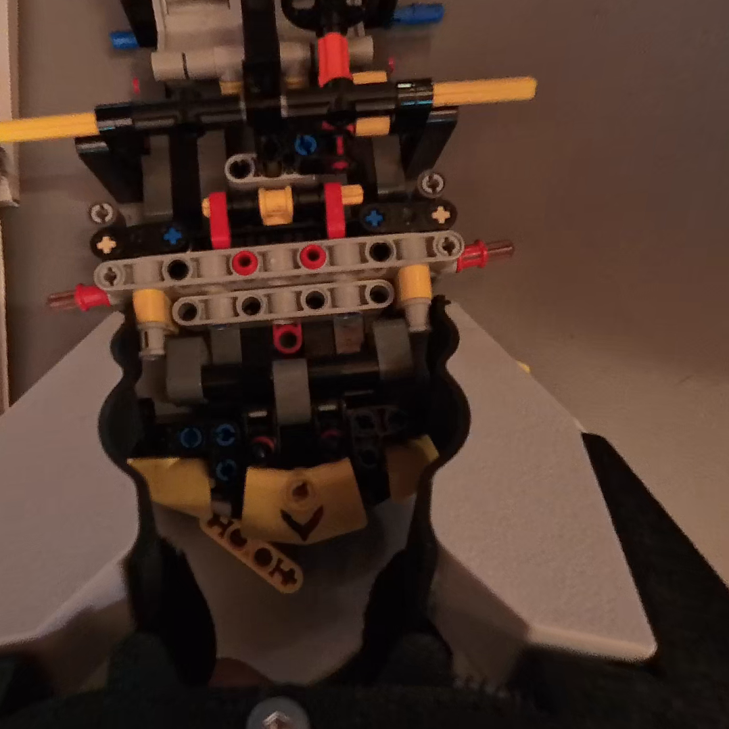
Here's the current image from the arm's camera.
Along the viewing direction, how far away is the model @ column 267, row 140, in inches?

4.9

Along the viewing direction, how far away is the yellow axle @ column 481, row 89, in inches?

4.9

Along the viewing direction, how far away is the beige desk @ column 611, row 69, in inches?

6.9

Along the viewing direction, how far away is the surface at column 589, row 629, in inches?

2.6

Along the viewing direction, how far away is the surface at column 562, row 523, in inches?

3.1

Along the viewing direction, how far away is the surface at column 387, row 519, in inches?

5.8

